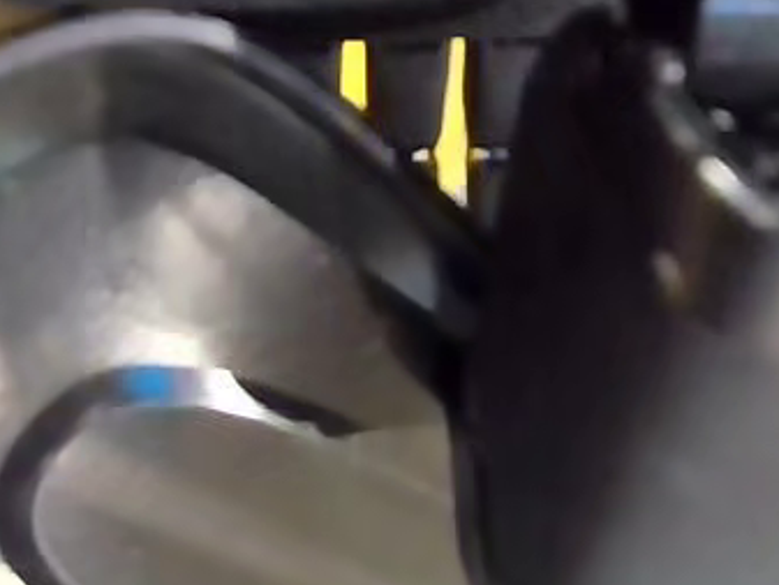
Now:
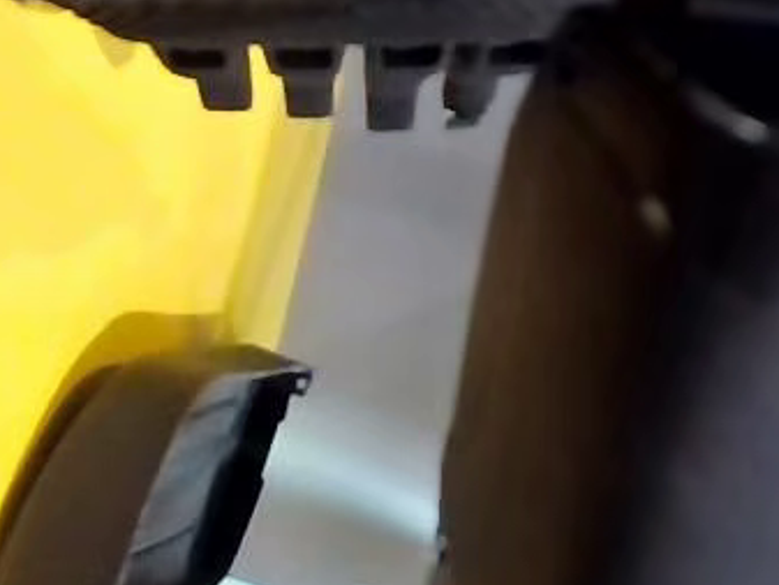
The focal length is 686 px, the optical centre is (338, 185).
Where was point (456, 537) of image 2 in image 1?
on the gripper
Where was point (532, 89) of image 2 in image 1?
on the gripper
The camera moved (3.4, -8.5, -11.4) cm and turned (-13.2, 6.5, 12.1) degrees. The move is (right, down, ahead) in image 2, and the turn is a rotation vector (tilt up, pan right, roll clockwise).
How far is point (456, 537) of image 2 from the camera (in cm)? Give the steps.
Same point in image 1: it moves with the camera, so can't triangulate
Depth by eye ≈ 7.7 cm
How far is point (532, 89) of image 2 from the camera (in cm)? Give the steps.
Same point in image 1: it moves with the camera, so can't triangulate
Depth by eye ≈ 6.6 cm
